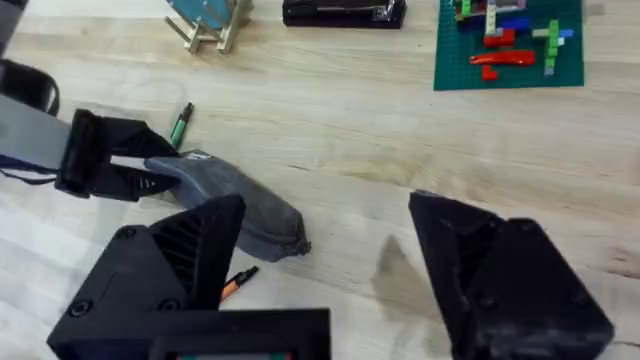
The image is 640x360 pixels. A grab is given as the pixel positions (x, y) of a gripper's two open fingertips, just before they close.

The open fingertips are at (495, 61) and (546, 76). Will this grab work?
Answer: No

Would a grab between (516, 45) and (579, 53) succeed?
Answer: Yes

